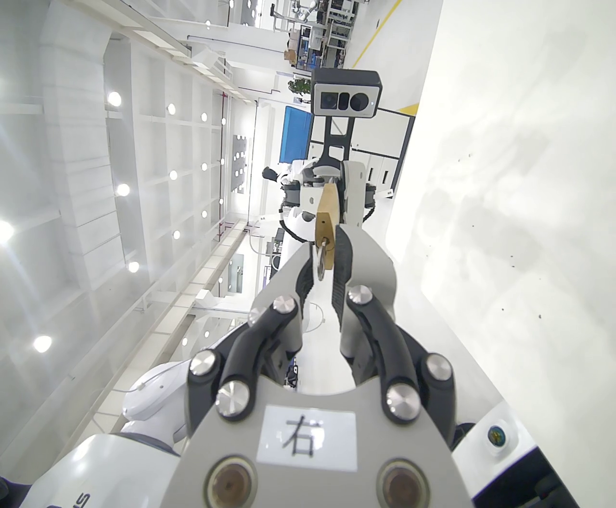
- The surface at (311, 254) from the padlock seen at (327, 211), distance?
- Approximately 4.2 cm.
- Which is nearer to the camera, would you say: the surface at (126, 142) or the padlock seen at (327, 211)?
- The padlock seen at (327, 211).
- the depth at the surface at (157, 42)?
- Approximately 343.5 cm.
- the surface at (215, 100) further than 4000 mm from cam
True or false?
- True.
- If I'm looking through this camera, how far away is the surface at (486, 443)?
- Approximately 54.3 cm.
